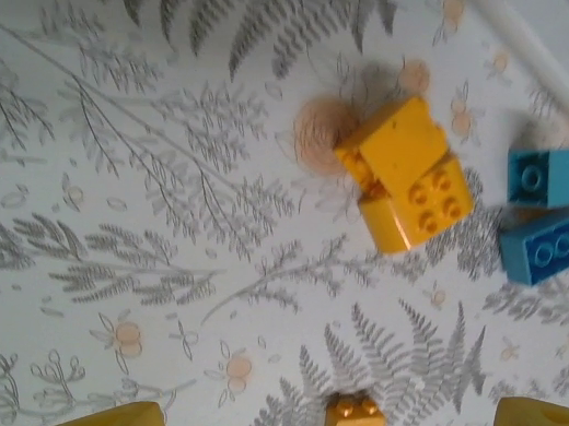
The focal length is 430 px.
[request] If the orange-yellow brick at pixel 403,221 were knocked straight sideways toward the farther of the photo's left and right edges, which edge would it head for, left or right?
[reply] left
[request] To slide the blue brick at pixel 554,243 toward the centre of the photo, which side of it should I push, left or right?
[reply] right
